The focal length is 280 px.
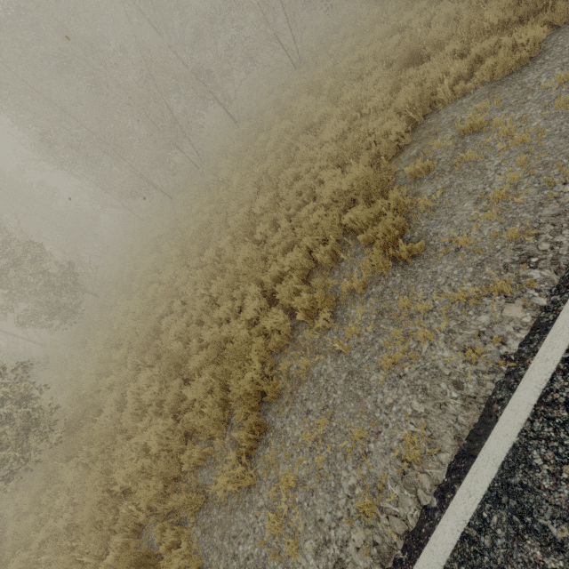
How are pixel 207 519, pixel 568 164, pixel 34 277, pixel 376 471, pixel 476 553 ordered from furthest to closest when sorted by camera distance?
pixel 34 277
pixel 207 519
pixel 568 164
pixel 376 471
pixel 476 553

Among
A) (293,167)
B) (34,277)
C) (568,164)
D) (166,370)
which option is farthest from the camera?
(34,277)

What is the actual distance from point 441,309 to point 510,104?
4.07 metres

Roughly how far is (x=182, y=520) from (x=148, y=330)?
581 cm

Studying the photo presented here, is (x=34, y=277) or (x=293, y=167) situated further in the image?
(x=34, y=277)

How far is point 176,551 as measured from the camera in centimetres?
368

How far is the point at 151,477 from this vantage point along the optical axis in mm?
5191

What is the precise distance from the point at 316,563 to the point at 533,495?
2262mm

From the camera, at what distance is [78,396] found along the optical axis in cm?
1048

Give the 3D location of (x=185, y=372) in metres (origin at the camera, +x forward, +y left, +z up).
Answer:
(6.88, 2.40, -2.14)

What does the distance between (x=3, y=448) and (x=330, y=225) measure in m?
10.8

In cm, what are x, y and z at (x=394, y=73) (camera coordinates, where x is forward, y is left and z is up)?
(793, -306, 589)

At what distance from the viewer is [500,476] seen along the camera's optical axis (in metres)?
2.44

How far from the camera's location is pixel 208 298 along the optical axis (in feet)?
25.7

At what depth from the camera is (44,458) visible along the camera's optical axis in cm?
856

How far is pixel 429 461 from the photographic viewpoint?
290 cm

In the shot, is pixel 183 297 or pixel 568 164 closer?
pixel 568 164

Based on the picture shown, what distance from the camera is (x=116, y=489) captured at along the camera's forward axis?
5.32 metres

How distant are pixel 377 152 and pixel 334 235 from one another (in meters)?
2.65

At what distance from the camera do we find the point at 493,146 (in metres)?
4.63

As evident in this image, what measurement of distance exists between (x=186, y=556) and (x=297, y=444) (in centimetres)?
217

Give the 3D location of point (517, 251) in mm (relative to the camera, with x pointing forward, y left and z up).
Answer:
(3506, -2876, 411)

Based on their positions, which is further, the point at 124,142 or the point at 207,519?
the point at 124,142
